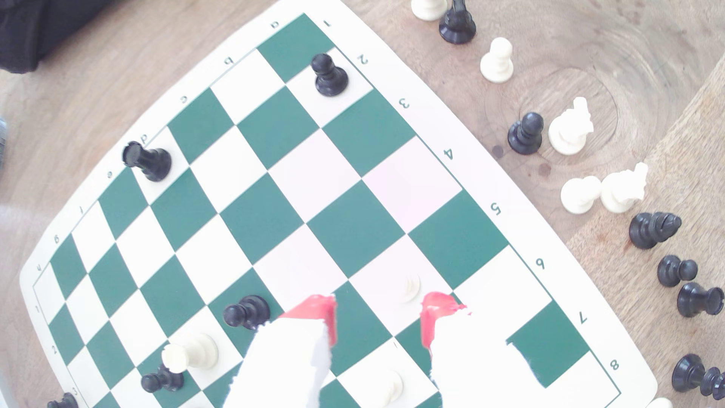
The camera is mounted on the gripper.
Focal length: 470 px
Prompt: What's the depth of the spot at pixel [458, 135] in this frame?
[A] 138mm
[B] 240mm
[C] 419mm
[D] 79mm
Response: B

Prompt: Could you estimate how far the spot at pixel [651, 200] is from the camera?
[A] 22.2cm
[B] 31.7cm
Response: A

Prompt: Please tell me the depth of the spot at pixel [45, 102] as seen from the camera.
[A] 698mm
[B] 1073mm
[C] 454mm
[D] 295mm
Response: D

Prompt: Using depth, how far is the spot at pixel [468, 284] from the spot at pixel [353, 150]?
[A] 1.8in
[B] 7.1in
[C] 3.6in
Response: C

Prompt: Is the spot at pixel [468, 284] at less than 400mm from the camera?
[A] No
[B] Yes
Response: B

